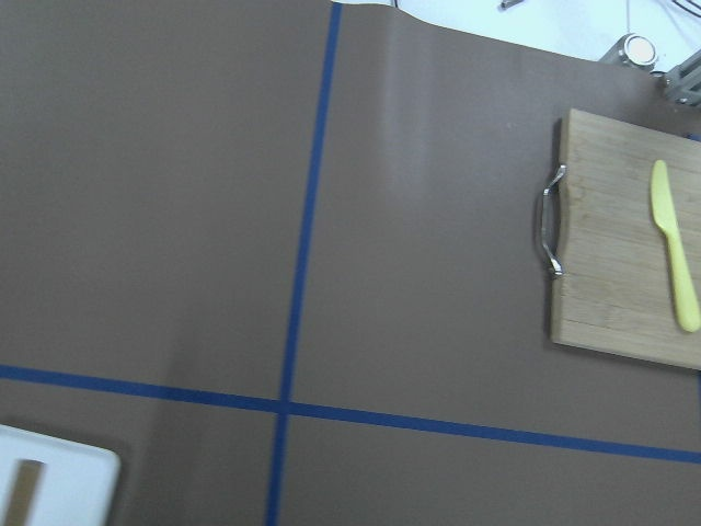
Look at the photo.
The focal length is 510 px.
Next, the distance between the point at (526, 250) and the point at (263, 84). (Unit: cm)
That's roughly 30 cm.
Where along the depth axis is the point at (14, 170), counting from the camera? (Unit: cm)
Roughly 43 cm from the viewpoint.
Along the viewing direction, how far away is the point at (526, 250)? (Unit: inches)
The camera is 19 in from the point at (526, 250).
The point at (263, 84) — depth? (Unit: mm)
Roughly 487 mm from the viewpoint.
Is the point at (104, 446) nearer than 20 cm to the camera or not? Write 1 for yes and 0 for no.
0
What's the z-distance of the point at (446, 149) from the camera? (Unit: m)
Depth: 0.50 m.
